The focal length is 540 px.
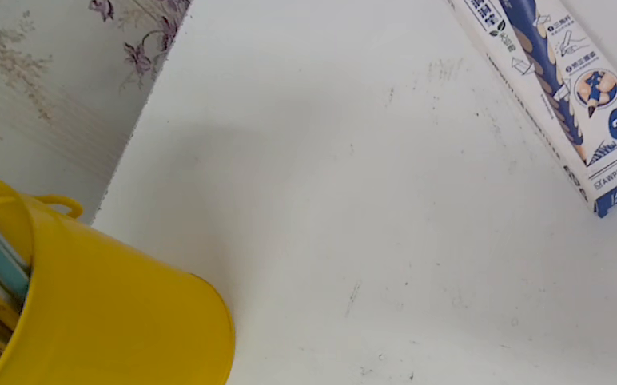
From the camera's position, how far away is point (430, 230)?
0.285 metres

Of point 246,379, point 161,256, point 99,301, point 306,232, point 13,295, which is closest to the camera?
point 13,295

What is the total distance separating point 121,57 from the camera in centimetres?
47.4

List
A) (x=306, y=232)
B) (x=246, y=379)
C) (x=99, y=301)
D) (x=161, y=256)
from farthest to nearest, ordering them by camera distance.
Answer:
(x=161, y=256), (x=306, y=232), (x=246, y=379), (x=99, y=301)

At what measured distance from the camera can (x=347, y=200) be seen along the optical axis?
1.043 ft

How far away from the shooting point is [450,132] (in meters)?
0.304

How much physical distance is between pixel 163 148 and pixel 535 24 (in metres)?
0.245

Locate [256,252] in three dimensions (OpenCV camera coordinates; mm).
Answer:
(-27, 34, 333)

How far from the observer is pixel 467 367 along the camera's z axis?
24.6cm

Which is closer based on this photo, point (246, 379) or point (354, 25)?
point (246, 379)

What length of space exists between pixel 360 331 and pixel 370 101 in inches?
5.22

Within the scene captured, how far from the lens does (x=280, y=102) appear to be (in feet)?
1.219

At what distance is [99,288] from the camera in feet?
0.816

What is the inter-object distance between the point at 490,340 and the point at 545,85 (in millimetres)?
129

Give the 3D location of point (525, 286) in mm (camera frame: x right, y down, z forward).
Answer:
(105, 43, 248)

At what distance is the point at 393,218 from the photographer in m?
0.299

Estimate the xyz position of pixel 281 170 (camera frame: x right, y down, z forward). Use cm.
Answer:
(-1.2, -1.1, 34.9)

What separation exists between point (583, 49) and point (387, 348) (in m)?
0.180

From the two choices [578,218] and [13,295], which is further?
[578,218]

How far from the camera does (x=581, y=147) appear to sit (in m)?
0.247

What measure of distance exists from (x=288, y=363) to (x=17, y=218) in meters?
0.128

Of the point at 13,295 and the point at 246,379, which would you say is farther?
the point at 246,379

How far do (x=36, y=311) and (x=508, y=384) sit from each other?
0.610ft
